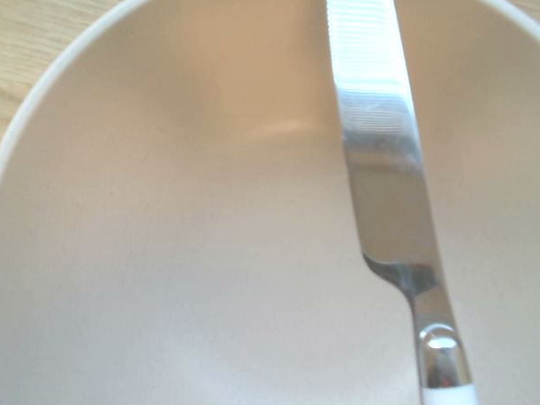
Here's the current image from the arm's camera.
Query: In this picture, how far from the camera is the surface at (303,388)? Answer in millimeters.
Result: I'd say 197 millimeters.
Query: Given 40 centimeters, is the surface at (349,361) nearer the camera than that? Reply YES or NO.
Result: YES.
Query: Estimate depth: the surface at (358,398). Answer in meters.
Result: 0.197 meters or so.
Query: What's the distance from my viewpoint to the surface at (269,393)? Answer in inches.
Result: The camera is 7.7 inches from the surface at (269,393).
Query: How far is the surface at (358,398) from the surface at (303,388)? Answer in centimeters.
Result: Roughly 2.0 centimeters.
